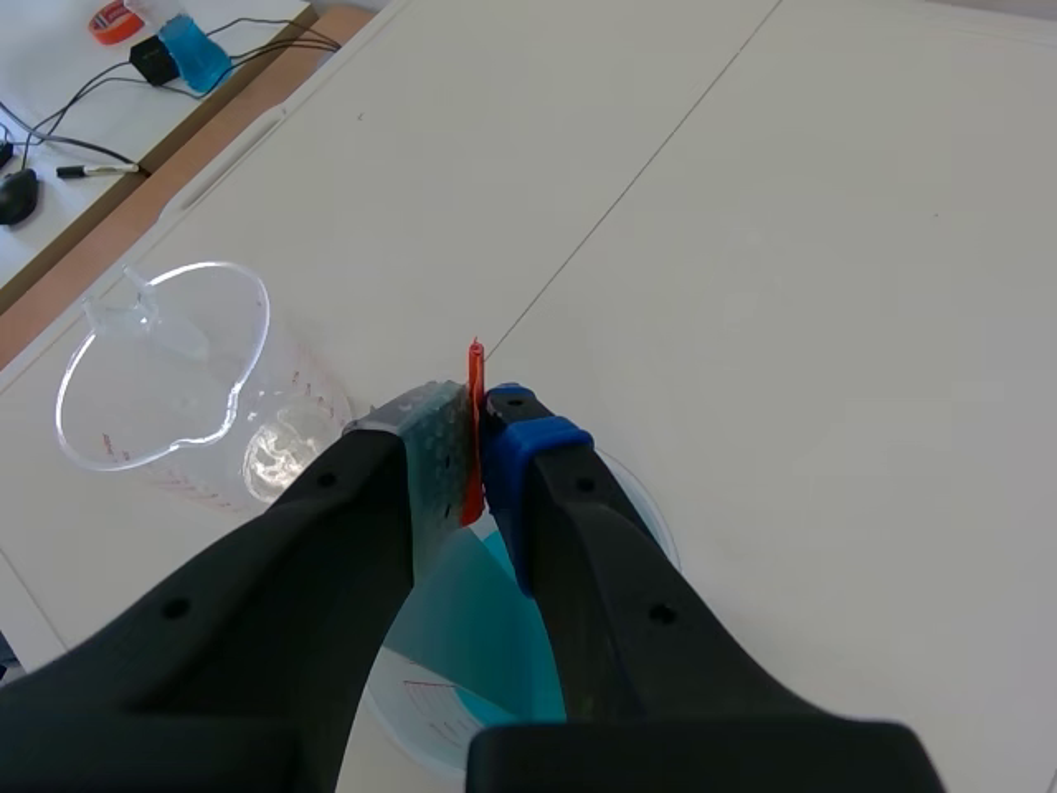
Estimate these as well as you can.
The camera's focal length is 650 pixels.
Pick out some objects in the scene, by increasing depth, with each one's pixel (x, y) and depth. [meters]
1. blue plastic object: [506, 455], 0.109 m
2. clear plastic measuring cup: [195, 387], 0.296 m
3. blue plastic object: [202, 61], 0.875 m
4. black power adapter: [151, 58], 0.896 m

